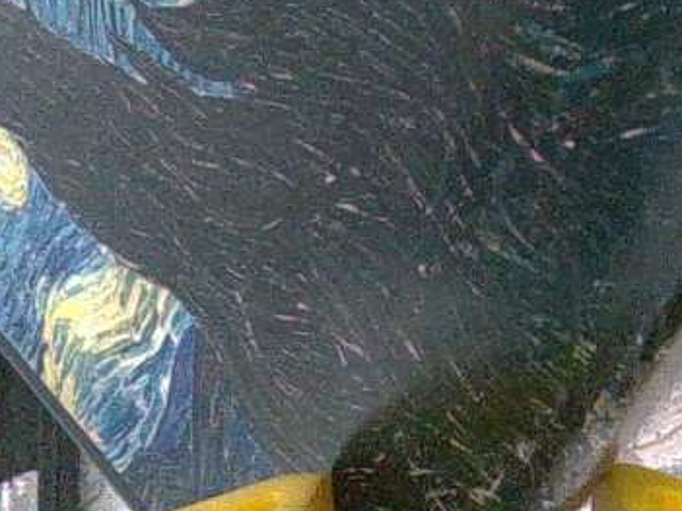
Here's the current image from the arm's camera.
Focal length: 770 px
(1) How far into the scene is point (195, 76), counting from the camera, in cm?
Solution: Maybe 9.5 centimetres.
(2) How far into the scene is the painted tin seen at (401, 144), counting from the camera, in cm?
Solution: Maybe 7.5 centimetres.
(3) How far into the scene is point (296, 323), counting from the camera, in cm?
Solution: Maybe 8.9 centimetres.
